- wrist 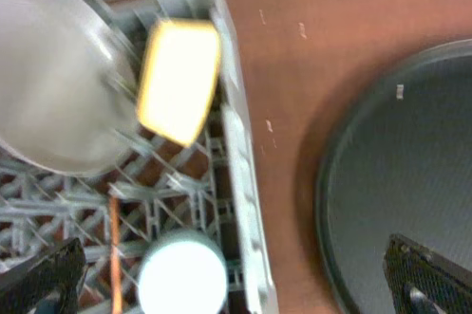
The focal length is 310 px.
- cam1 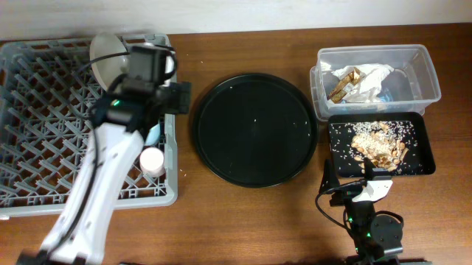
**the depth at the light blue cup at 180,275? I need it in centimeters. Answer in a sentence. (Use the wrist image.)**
The depth is 21.1 cm.

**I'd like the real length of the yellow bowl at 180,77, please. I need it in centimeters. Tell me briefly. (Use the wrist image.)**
Roughly 10.8 cm at its longest.

